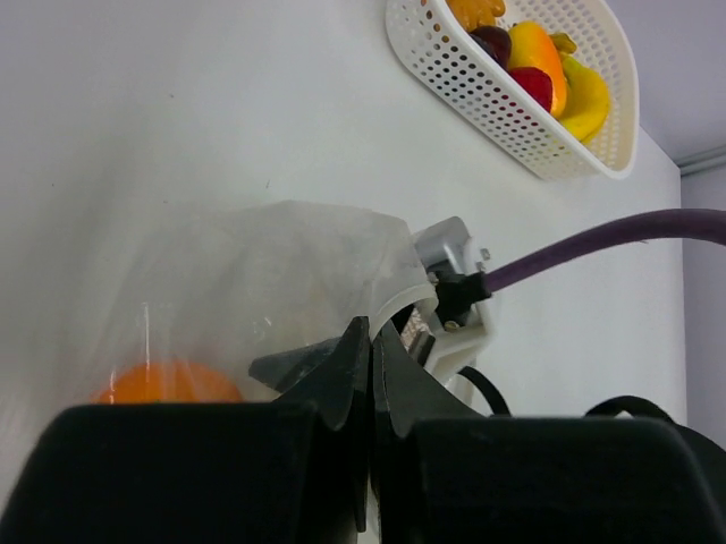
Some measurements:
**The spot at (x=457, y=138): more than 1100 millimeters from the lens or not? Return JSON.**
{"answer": false}

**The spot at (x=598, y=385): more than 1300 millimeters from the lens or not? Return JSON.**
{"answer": false}

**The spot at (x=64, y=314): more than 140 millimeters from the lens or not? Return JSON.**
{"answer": true}

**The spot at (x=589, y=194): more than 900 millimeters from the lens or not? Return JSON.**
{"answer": false}

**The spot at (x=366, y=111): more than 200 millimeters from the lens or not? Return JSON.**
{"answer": true}

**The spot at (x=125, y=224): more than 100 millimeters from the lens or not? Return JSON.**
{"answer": true}

